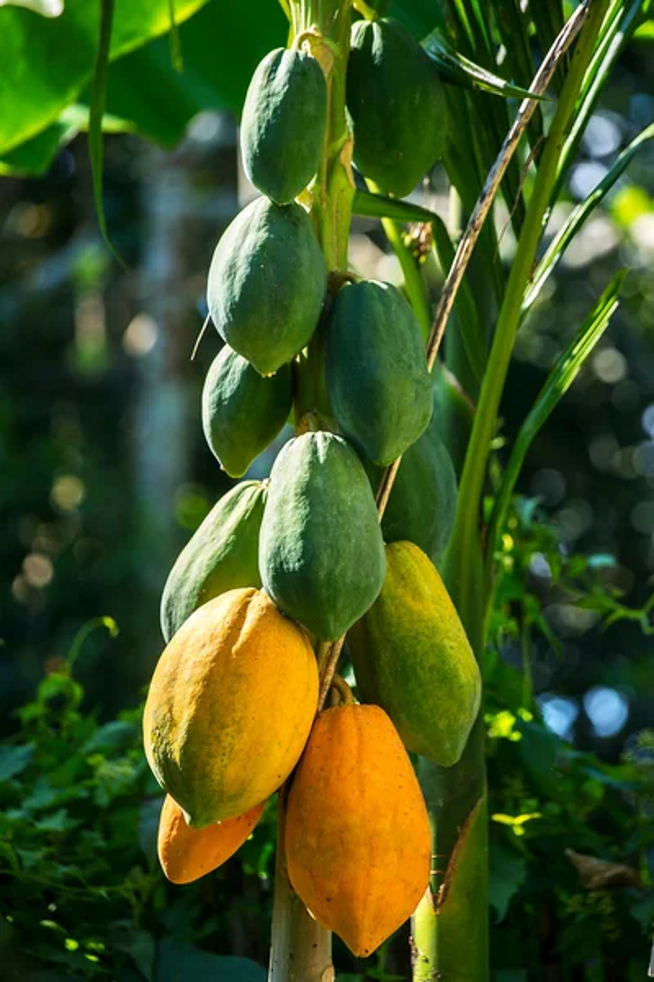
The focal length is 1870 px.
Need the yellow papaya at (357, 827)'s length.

about 0.6 ft

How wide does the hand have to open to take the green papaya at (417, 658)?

about 0.3 ft

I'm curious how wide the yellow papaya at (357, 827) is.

about 0.4 ft

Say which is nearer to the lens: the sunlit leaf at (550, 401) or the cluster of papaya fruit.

the cluster of papaya fruit

